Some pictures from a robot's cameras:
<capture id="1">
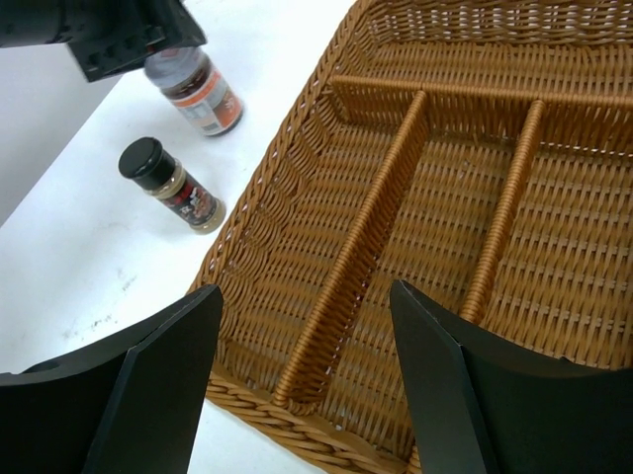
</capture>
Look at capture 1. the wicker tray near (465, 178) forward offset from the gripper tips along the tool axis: 16 cm
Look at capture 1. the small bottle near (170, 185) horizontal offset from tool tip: 12 cm left
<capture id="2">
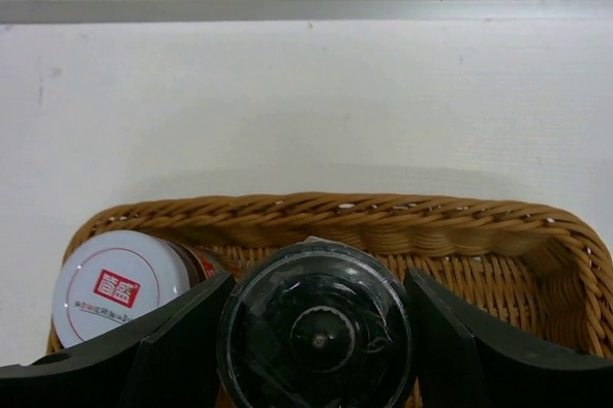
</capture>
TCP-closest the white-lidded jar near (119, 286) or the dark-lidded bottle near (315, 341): the dark-lidded bottle
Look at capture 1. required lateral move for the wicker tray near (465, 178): right
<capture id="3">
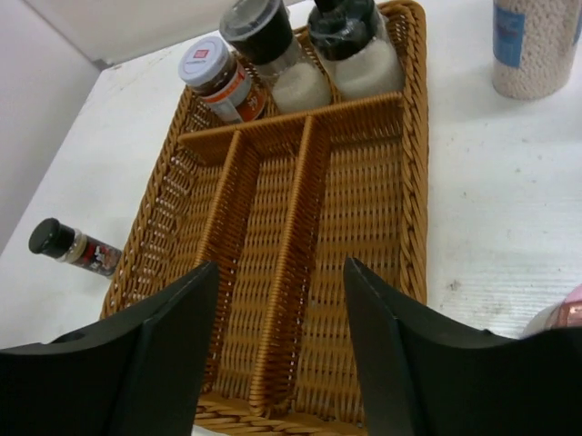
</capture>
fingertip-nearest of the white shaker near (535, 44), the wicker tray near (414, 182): the wicker tray
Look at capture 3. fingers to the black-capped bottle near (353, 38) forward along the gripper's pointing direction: 21 cm
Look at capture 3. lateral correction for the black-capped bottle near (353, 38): right
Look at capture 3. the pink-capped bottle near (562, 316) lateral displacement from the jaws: 12 cm right
